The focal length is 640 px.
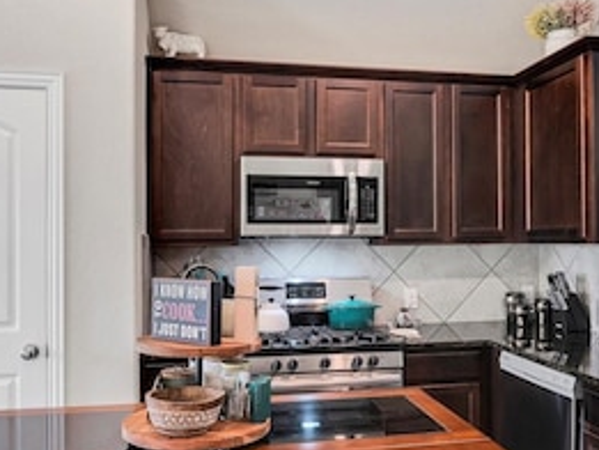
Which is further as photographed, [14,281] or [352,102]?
[352,102]

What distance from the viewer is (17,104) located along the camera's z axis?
113 inches

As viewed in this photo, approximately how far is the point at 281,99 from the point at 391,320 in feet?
4.73

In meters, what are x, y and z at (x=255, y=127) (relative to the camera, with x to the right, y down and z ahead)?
(-0.22, -0.52, 3.47)

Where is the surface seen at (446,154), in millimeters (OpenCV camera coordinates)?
(835, -390, 3598)

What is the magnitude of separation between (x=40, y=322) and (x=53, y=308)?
0.08 metres

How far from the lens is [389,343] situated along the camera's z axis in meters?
3.20

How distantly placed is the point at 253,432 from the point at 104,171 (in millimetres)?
1649

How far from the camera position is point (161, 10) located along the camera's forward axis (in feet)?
11.7

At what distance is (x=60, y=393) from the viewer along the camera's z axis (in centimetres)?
281

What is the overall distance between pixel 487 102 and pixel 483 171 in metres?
0.39

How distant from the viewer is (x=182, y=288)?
1562 millimetres

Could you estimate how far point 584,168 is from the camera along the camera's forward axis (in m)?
2.91

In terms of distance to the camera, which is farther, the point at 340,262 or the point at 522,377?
the point at 340,262

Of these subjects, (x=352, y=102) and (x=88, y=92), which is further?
(x=352, y=102)

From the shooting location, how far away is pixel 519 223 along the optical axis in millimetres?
3569

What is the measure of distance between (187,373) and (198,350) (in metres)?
0.28

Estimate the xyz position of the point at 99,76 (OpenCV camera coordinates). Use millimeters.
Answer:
(-868, -646, 2913)

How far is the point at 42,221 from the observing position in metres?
2.85

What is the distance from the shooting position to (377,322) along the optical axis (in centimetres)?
381

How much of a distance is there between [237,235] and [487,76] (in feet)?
5.42
